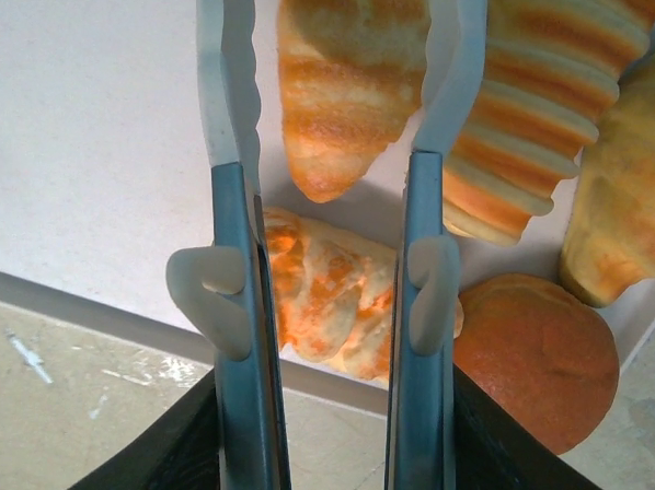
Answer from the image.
what side of the round brown bun located at (536, 353) is the gripper on, horizontally speaking, in this image?
Left
If the flaky pastry located at (328, 293) had to go to where the croissant located at (344, 84) is, what would the move be in the camera's left/right, up/down and forward/back directions?
Right 6 millimetres, up 76 millimetres, back 19 millimetres
Which vertical direction in the frame gets the croissant located at (344, 84) over to the round brown bun located at (536, 353)?
Down
